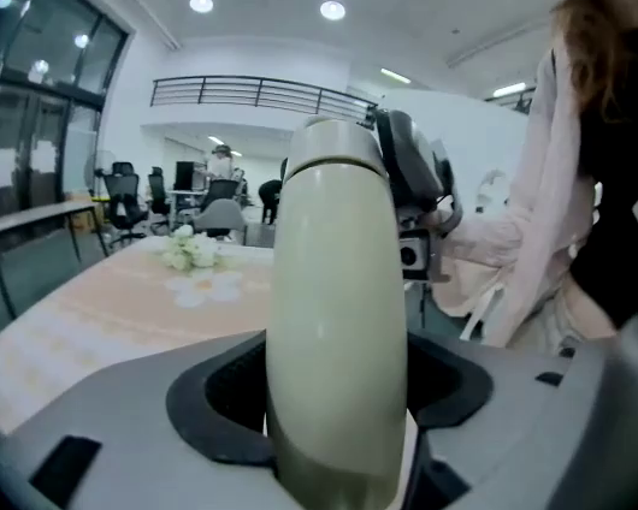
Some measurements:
1. What distance separates the spot at (424, 102) from the camera?
[A] 5.58m
[B] 2.54m
[C] 3.77m
[D] 8.28m
B
2. please estimate depth for the spot at (228, 332)
[A] 0.09m
[B] 0.29m
[C] 0.05m
[D] 0.16m
B
3. Judge whether the spot at (289, 86) lies more than 6m away from the camera.
[A] No
[B] Yes
A
4. The spot at (452, 190) and the spot at (232, 105): which of them is farther from the lens?
[A] the spot at (452, 190)
[B] the spot at (232, 105)
B
